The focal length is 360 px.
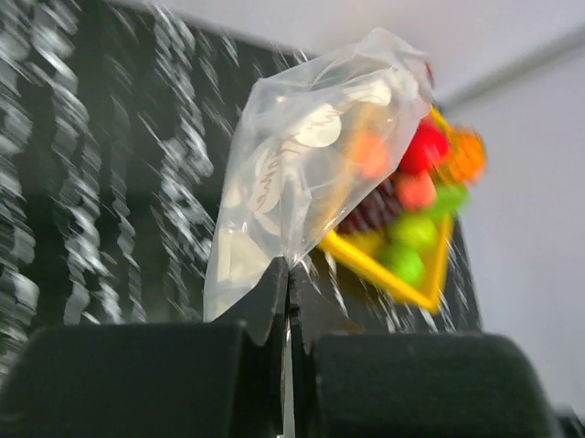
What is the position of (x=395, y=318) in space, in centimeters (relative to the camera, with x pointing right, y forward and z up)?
(16.9, 59.1, -15.9)

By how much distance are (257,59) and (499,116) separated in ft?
1.776

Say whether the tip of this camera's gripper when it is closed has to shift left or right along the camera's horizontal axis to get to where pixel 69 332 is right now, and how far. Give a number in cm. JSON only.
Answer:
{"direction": "left", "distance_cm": 2.0}

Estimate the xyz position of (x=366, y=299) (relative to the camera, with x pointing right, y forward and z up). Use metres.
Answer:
(0.116, 0.563, -0.122)

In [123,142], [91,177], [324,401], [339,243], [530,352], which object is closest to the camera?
[324,401]

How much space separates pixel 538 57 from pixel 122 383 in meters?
0.886

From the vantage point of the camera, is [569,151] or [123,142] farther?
[569,151]

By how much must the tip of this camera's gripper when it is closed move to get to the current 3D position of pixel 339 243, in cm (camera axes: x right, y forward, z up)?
(6.2, 31.8, -0.8)

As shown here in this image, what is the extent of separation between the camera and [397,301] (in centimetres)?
60.1

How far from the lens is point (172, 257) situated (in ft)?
1.316

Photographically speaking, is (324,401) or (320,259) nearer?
(324,401)

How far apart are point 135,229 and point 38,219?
0.087 meters

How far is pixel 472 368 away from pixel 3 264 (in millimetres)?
394

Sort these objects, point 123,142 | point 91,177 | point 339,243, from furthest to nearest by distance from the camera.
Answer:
1. point 339,243
2. point 123,142
3. point 91,177

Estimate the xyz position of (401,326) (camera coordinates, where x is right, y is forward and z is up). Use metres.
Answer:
(0.184, 0.605, -0.177)

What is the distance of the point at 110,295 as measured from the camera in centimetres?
35.8

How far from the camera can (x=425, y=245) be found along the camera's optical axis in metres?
0.577

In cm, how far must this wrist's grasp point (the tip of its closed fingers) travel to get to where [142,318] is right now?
28.3

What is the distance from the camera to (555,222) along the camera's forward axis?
0.676 m

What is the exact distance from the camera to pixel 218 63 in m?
0.489

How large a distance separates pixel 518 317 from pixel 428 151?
18.36 inches

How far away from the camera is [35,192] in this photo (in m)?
0.338

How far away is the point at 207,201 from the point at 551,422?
16.97 inches

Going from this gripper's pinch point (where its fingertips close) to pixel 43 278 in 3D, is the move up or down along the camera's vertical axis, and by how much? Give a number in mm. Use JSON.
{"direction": "down", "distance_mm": 33}

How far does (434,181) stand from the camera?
0.596m

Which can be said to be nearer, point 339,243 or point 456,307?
point 339,243

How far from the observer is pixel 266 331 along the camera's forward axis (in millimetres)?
76
